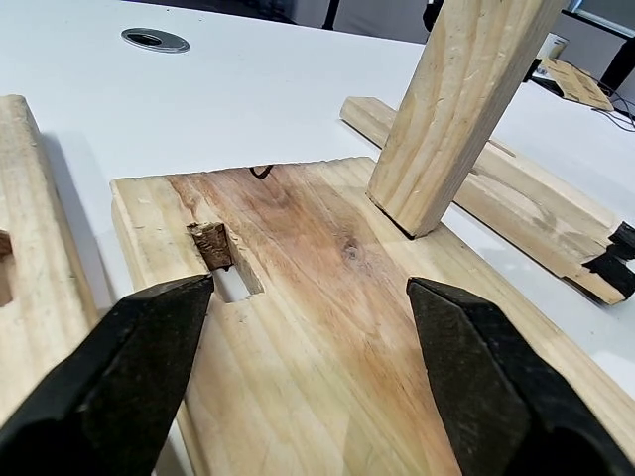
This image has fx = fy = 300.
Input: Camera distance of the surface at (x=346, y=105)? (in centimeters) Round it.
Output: 27 cm.
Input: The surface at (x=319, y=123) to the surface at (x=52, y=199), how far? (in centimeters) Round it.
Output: 22 cm.
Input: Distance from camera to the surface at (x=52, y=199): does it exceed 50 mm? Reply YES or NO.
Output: YES.
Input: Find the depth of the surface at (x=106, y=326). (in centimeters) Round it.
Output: 6 cm.
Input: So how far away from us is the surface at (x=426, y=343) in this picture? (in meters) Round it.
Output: 0.08 m.
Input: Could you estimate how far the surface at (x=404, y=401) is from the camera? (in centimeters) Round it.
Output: 10 cm.
